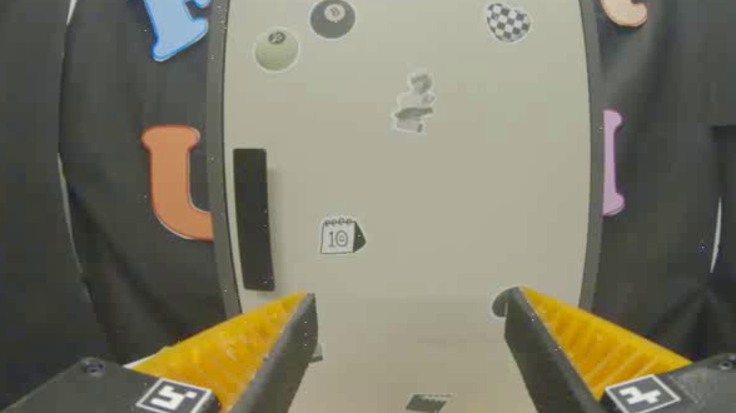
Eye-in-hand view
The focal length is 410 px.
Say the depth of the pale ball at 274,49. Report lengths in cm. 34.4
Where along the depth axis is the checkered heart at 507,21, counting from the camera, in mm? 327
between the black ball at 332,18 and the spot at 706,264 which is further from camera spot at 706,264
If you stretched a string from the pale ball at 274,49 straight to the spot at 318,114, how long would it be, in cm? 8.3
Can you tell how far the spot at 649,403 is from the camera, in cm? 6.3
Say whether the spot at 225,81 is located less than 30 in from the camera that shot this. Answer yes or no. Yes.
